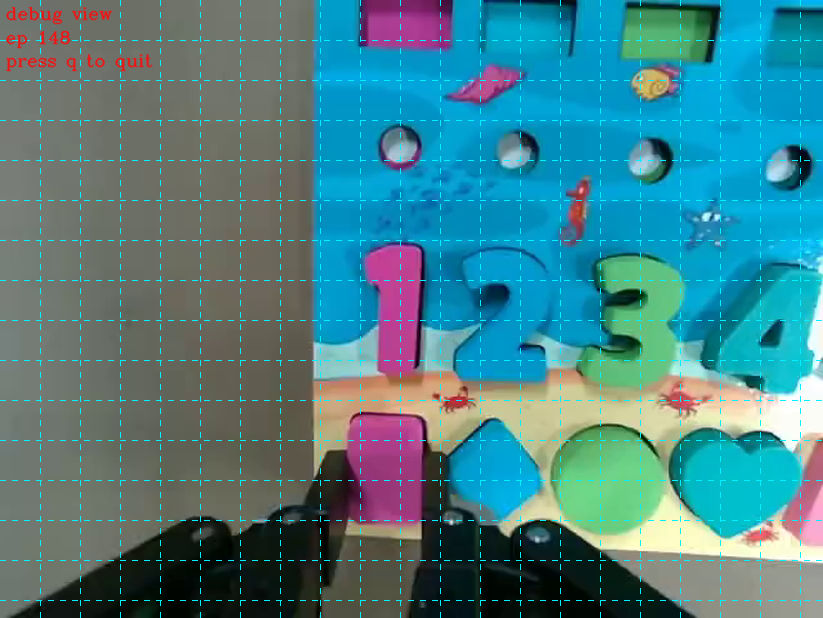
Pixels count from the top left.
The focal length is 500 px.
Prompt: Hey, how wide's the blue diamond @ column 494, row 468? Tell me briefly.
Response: The width across the blue diamond @ column 494, row 468 works out to 2.5 cm.

